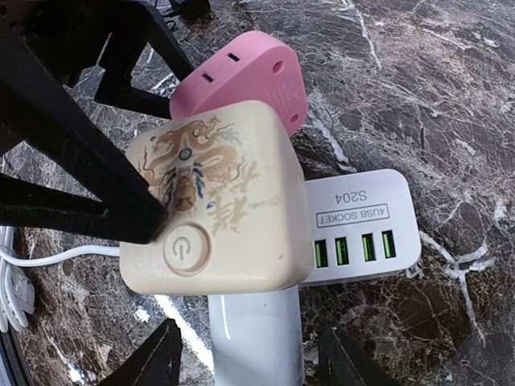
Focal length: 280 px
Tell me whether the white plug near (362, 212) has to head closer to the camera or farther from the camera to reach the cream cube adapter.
Closer.
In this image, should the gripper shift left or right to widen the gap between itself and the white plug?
Left.
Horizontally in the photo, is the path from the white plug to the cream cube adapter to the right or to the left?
Left.
